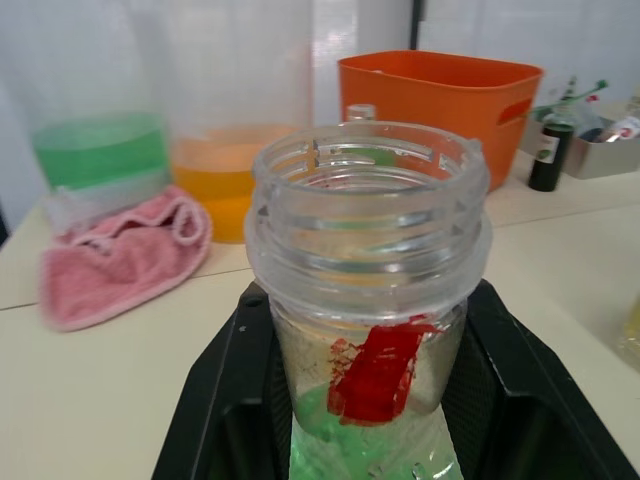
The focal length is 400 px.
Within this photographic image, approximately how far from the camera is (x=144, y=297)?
1.188 feet

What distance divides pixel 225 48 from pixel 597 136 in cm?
54.0

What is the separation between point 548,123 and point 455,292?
20.91 inches

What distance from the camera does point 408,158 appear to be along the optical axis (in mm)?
78

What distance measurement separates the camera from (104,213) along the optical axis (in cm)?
44.7

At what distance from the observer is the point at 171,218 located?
427 millimetres

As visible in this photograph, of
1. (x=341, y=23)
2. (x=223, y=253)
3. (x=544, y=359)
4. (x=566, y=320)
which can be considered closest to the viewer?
(x=544, y=359)

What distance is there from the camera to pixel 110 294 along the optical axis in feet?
1.205

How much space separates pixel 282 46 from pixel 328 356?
0.400m

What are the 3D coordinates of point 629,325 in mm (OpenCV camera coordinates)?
(237, 66, 296)

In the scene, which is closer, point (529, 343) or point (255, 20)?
point (529, 343)

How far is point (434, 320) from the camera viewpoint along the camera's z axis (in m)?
0.061

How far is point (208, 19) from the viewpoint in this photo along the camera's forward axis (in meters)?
0.344

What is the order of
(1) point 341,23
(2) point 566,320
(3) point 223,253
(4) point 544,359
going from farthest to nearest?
(1) point 341,23, (3) point 223,253, (2) point 566,320, (4) point 544,359

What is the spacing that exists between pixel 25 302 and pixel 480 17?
0.963m

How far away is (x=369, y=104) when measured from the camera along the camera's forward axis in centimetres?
51.4

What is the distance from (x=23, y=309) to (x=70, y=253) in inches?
2.66

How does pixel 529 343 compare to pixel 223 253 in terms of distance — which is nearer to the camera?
pixel 529 343

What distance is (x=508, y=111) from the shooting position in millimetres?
468

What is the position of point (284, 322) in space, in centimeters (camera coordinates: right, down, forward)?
(-0.6, 1.4, 6.5)

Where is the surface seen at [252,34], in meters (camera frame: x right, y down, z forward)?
(-0.062, -0.193, 0.371)

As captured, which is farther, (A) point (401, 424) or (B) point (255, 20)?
(B) point (255, 20)

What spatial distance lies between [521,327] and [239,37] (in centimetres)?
37.7
